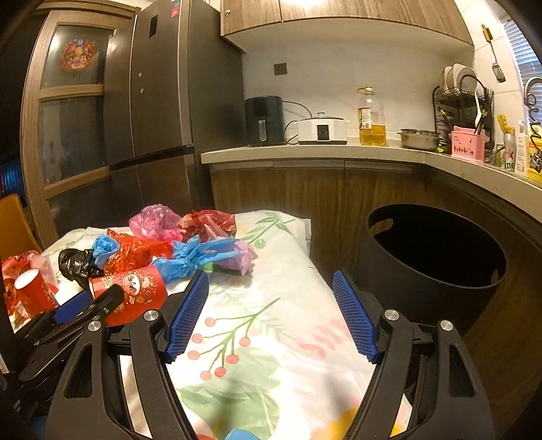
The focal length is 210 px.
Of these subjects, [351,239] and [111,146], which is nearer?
[351,239]

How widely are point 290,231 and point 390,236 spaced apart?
224mm

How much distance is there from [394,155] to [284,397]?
826 mm

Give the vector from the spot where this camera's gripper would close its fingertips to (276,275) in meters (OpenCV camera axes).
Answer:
(0.009, 0.041, 0.167)

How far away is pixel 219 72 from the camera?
3.125 ft

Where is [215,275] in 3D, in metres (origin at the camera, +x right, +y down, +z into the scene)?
(-0.079, 0.078, 0.293)

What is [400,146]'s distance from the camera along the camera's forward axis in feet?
3.35

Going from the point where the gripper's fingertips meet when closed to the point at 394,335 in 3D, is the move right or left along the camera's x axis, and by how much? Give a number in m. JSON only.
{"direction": "right", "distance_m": 0.046}

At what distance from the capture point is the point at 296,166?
2.750ft

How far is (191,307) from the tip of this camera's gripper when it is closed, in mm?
56

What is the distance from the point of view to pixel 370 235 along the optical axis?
21.9 cm

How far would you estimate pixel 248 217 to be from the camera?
1.813 ft

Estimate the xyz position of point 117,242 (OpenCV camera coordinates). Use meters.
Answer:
(-0.239, 0.033, 0.264)

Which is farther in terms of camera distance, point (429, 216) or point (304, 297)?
point (429, 216)

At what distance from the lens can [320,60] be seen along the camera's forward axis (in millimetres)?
1053

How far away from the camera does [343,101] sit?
3.676 ft

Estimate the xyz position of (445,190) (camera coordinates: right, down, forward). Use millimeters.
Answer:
(587, -106, 513)

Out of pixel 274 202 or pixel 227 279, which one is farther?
pixel 274 202

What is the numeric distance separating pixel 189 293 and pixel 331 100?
1.40 metres

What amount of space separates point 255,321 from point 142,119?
1.06m

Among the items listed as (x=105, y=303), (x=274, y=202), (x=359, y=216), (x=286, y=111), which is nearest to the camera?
(x=105, y=303)

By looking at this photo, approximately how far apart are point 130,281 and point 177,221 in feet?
0.74

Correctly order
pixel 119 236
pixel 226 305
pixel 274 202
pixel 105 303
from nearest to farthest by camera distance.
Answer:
pixel 105 303, pixel 226 305, pixel 119 236, pixel 274 202

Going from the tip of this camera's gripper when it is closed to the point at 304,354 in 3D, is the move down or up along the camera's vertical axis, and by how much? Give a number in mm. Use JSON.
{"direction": "down", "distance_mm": 90}

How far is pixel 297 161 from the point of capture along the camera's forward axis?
829 millimetres

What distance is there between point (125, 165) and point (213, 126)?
1.842 ft

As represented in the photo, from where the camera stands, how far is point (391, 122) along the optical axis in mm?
1072
